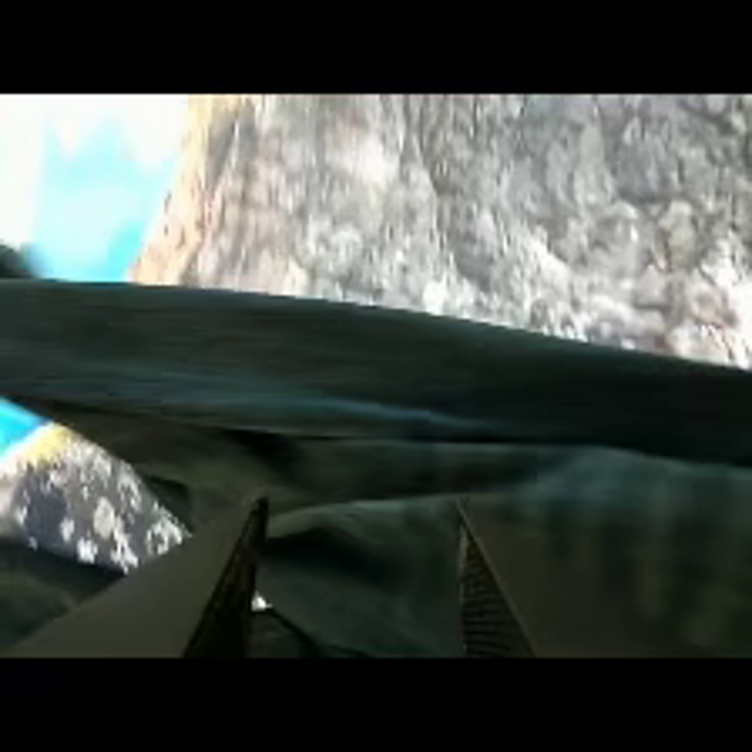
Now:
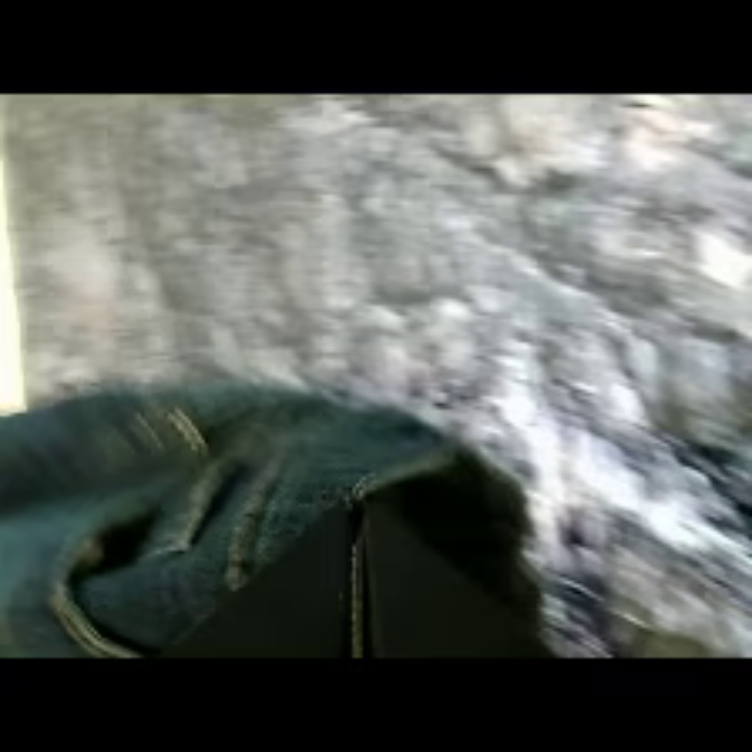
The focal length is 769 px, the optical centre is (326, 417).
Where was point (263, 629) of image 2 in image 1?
on the gripper
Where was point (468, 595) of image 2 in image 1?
on the gripper
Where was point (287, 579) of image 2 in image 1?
on the gripper
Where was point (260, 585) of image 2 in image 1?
on the gripper
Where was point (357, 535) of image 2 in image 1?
on the gripper
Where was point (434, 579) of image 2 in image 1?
on the gripper
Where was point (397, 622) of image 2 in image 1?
on the gripper
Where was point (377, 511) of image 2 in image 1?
on the gripper
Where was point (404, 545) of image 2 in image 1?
on the gripper
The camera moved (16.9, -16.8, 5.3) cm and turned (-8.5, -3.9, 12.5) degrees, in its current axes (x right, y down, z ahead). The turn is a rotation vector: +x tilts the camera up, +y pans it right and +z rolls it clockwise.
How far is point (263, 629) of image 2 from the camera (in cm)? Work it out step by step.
Same point in image 1: it moves with the camera, so can't triangulate
Estimated depth ~ 10.6 cm
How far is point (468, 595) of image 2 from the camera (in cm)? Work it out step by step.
Same point in image 1: it moves with the camera, so can't triangulate
Estimated depth ~ 11.6 cm
